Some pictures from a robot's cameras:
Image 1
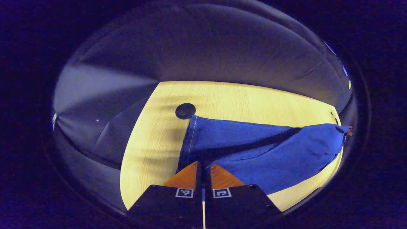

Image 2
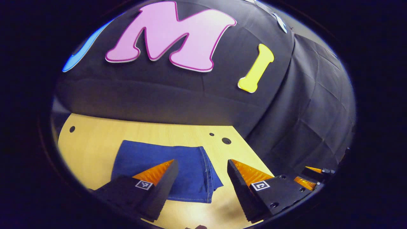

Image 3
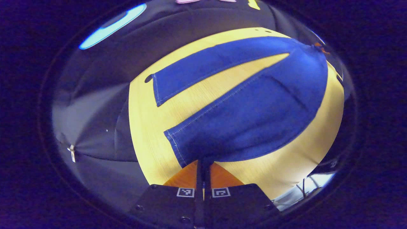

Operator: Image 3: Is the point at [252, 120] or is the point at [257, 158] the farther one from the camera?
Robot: point at [252, 120]
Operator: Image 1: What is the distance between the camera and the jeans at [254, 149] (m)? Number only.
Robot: 0.191
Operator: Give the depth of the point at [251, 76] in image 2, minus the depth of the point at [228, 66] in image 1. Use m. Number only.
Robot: 0.109
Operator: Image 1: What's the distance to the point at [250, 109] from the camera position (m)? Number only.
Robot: 0.266
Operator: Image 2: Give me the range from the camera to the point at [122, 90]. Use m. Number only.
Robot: 0.243
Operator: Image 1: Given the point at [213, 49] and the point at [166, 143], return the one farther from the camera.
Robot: point at [166, 143]
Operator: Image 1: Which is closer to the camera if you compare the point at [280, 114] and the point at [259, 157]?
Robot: point at [259, 157]
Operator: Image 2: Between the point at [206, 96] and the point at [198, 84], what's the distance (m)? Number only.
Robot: 0.071
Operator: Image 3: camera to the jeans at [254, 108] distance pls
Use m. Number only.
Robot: 0.176
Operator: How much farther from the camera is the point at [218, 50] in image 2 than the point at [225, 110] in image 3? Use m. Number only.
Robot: 0.051
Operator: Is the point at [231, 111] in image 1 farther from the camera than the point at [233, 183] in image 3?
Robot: yes
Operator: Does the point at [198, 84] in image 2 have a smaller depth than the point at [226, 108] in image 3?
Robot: no
